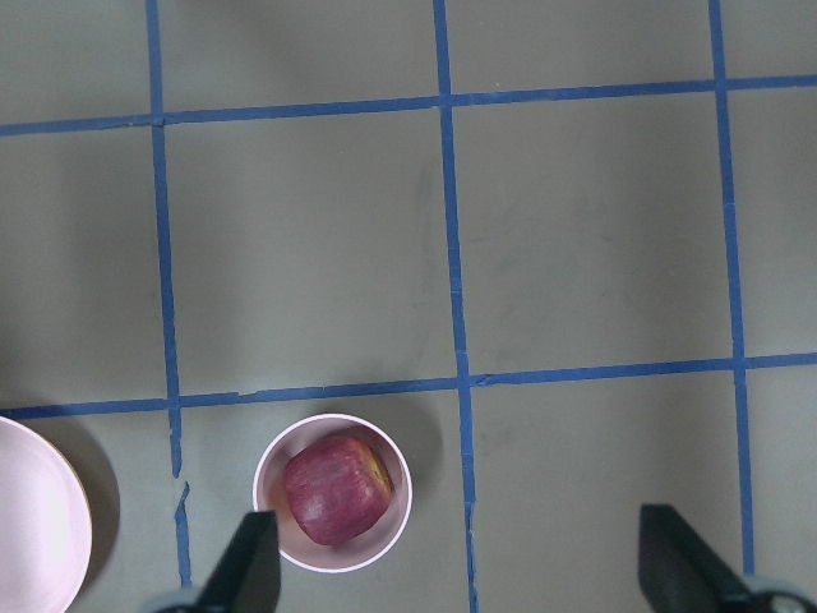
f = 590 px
(1) How far left or right of the fingertips is the apple at (336, 482)?
(A) right: 72 millimetres
(B) left: 72 millimetres
Solution: (B) left: 72 millimetres
(2) Is the fingertip distance to the bowl at (370, 545) shorter than 600 millimetres?
(A) Yes
(B) No
Solution: (A) Yes
(3) By how much should the gripper move forward to bring its tips level with the apple at (336, 482)?
(A) 599 millimetres
(B) 284 millimetres
Solution: (B) 284 millimetres
